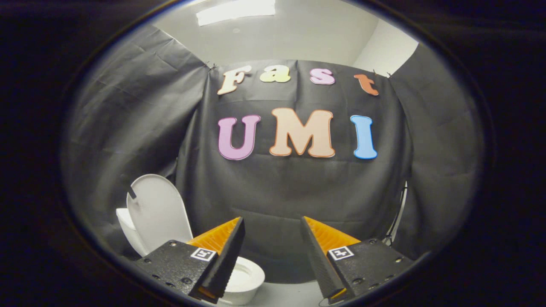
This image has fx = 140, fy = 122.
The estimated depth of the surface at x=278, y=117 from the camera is 71.5 cm.
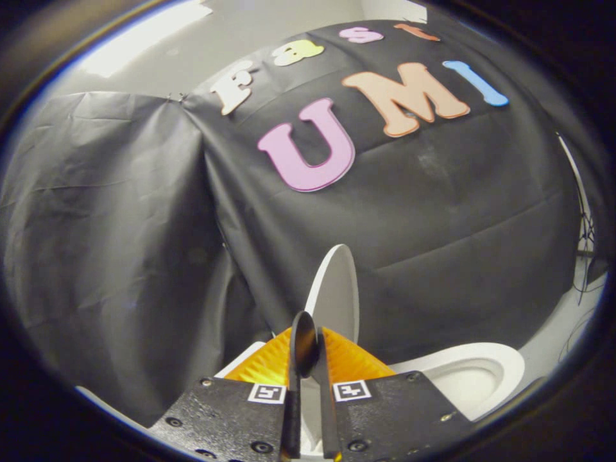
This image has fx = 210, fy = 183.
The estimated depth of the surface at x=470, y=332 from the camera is 43.0 cm.
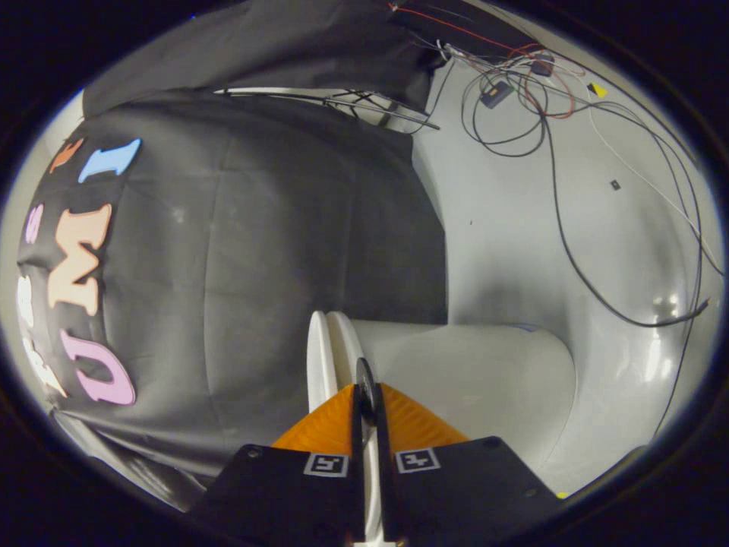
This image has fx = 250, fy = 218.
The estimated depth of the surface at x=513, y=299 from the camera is 32.9 cm.
